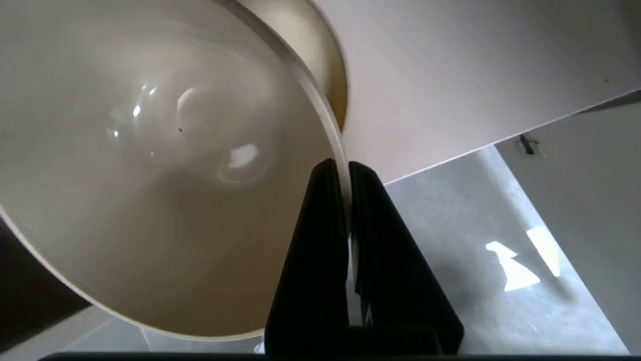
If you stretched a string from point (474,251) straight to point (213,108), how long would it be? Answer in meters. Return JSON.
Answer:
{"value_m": 0.597}
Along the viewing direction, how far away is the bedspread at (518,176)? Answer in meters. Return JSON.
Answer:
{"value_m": null}
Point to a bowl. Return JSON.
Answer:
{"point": [171, 171]}
